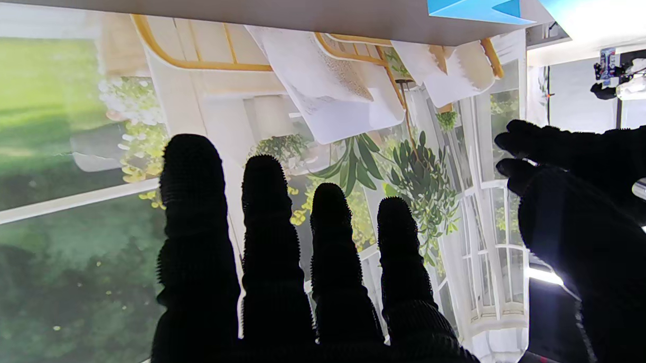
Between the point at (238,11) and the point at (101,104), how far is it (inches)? Around 8.5 in.
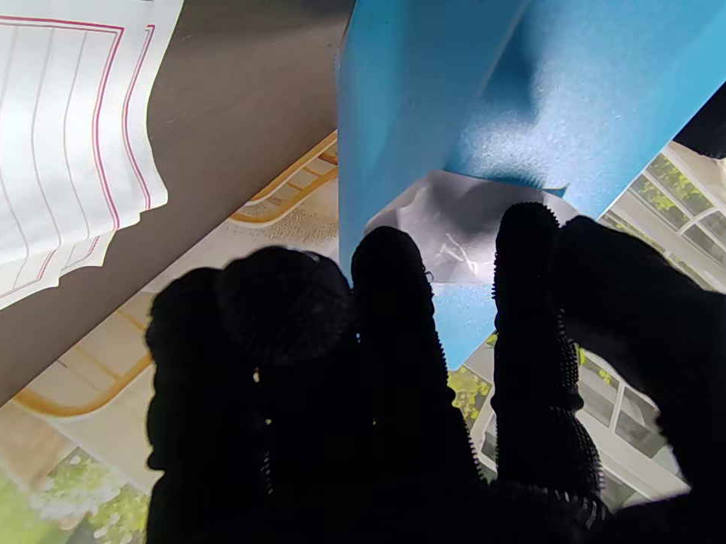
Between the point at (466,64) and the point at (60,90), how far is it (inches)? Around 8.3 in.
